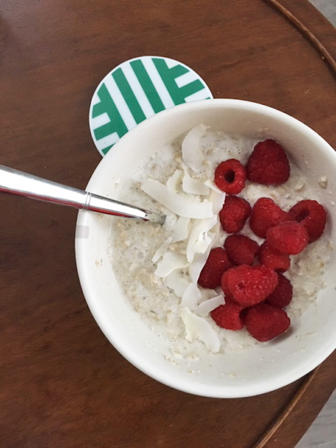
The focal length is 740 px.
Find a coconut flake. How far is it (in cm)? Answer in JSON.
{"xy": [177, 201], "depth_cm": 44.1}
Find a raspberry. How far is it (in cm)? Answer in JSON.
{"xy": [249, 283], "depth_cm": 42.6}
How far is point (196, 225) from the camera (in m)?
0.443
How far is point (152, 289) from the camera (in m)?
0.452
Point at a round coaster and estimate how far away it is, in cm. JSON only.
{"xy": [139, 96], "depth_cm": 48.1}
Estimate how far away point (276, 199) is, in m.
0.457
